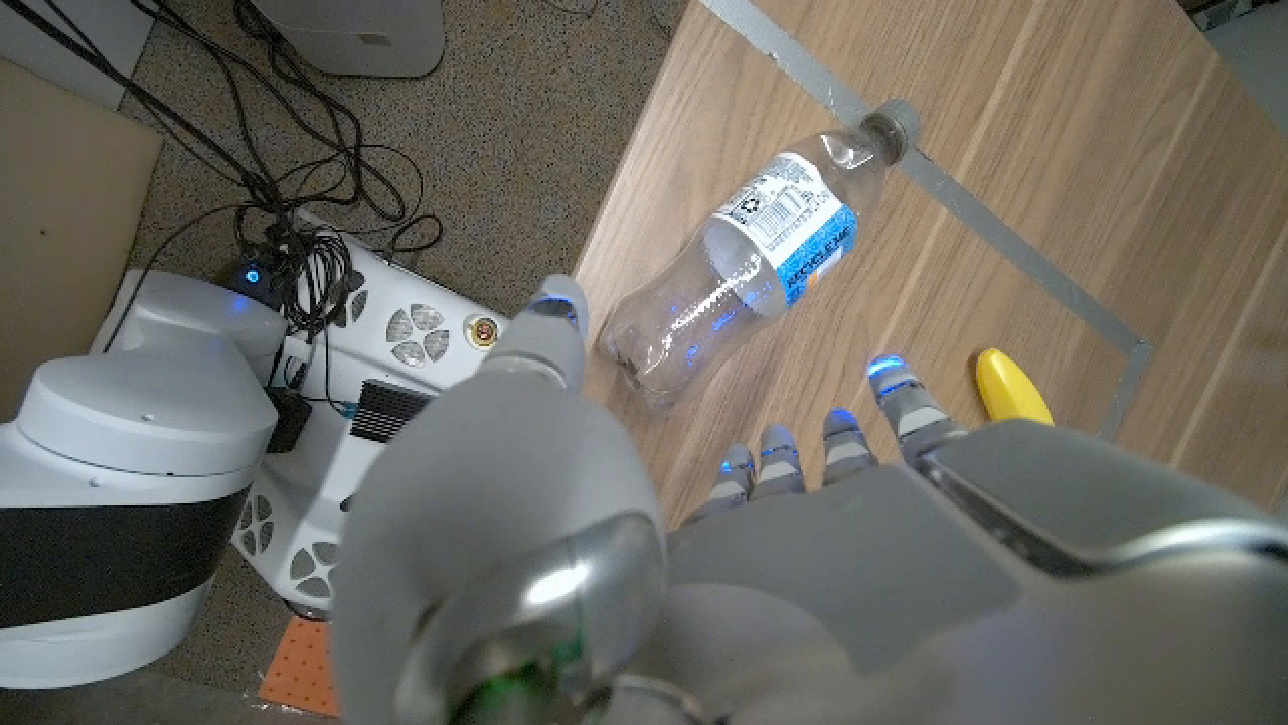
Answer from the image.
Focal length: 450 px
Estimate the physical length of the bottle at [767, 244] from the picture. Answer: Estimated 21.4 centimetres.
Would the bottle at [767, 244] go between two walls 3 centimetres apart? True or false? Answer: False.
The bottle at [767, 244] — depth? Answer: Looks like 22.7 centimetres.
